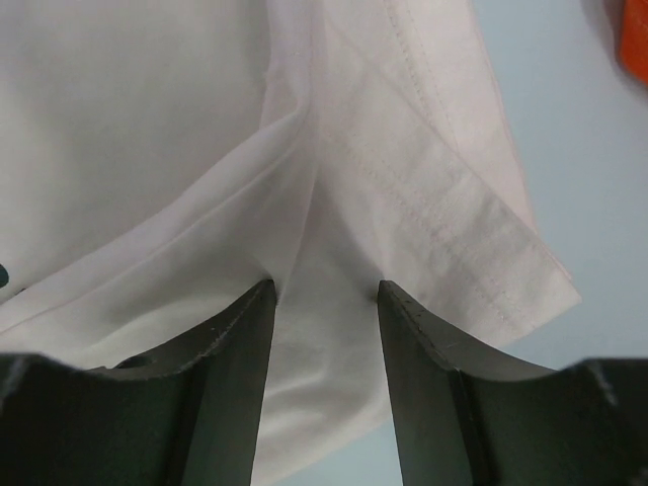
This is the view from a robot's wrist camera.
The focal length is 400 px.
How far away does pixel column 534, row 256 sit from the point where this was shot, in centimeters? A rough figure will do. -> Around 15 cm.
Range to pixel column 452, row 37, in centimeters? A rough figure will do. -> Around 13 cm.
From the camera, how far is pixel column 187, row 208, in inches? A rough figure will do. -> Around 5 in.
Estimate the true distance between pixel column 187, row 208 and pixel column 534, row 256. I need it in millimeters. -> Around 131 mm.
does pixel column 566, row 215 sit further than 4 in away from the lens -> Yes.
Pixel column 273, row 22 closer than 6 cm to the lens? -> No.
